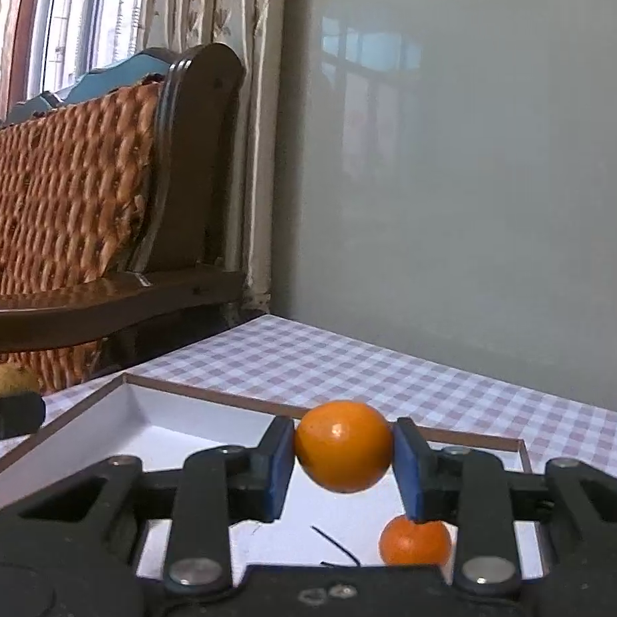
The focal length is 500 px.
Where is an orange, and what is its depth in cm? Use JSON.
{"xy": [342, 443], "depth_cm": 13.2}
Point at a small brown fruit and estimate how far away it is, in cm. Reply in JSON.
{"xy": [5, 377], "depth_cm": 18.0}
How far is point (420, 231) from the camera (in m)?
0.63
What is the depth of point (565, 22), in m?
0.47
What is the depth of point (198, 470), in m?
0.09
